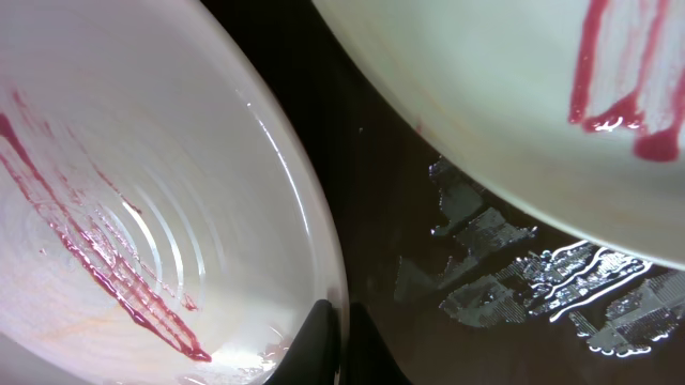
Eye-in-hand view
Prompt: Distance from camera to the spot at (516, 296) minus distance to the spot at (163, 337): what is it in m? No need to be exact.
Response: -0.03

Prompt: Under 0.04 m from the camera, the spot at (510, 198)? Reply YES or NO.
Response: NO

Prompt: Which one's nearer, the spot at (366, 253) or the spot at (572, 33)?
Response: spot at (572, 33)

